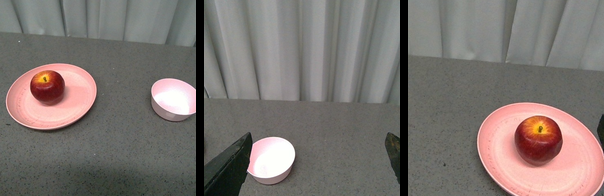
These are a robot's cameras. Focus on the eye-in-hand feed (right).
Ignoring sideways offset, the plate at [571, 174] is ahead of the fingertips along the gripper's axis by 17.9 centimetres.
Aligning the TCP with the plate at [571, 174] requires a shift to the right.
